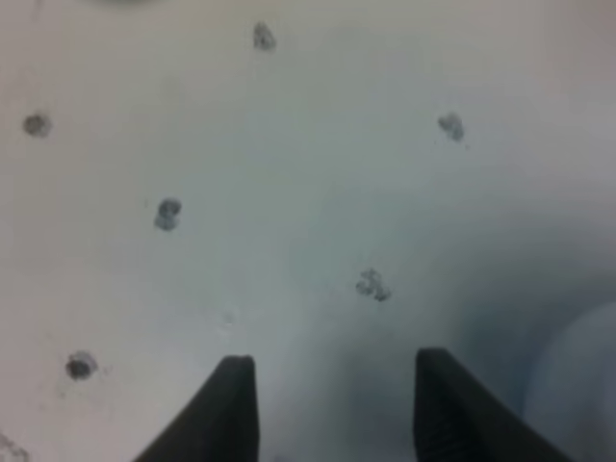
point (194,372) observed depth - 20.7 cm
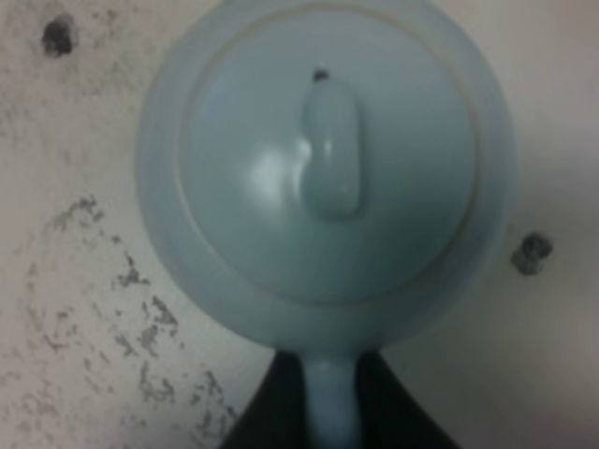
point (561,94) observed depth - 16.8 cm
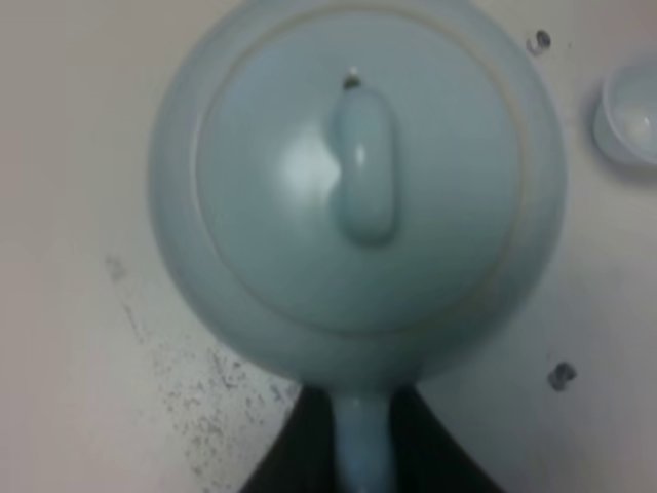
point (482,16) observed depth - 28.3 cm
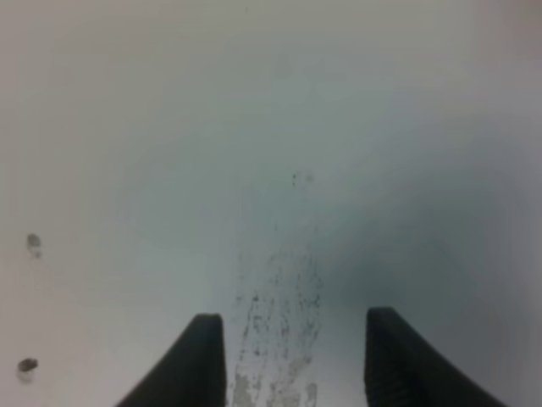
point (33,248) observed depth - 29.6 cm
